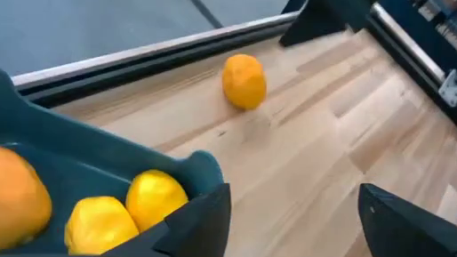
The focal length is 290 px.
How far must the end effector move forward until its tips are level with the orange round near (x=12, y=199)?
Roughly 0.070m.
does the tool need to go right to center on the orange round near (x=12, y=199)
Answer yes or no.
No
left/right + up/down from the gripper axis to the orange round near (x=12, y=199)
0.184m left / 0.042m down.
